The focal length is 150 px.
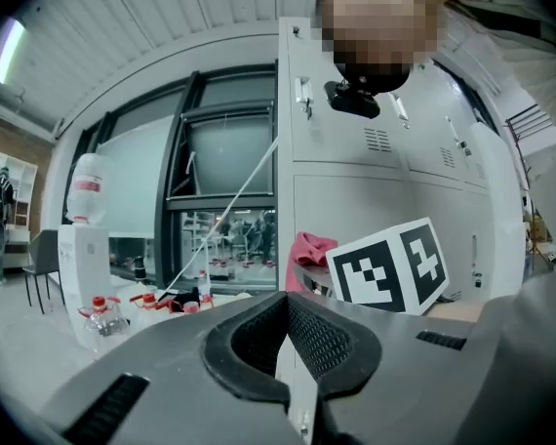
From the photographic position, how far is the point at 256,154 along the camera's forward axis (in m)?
1.196

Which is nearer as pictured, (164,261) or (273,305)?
(273,305)

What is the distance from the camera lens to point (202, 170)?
124.7 cm

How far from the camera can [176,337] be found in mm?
50

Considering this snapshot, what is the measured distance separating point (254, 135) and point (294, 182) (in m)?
1.148

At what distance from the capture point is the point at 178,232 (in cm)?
113.9

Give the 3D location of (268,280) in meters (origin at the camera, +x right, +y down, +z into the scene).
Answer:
(-0.080, 0.493, 1.203)

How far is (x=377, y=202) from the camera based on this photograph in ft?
0.889

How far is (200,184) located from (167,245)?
612 mm

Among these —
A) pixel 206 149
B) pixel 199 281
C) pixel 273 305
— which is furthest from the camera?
pixel 206 149

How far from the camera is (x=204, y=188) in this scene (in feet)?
4.204

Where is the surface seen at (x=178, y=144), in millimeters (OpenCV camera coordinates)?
(-860, -665, 1050)

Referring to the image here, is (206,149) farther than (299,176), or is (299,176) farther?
(206,149)

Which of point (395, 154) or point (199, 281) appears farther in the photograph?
point (199, 281)

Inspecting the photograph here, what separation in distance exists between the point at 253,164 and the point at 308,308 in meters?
1.281

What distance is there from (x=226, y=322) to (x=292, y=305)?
4.8 cm

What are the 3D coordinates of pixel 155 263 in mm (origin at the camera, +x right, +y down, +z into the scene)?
(-960, 328, 950)

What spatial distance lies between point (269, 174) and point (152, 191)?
1051 millimetres

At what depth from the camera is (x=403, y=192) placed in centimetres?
27.1

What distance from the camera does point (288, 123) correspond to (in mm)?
287

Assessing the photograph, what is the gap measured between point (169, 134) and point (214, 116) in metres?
0.426

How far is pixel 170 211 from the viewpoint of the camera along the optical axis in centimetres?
102.5

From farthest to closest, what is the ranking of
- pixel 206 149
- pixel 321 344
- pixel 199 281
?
pixel 206 149, pixel 199 281, pixel 321 344
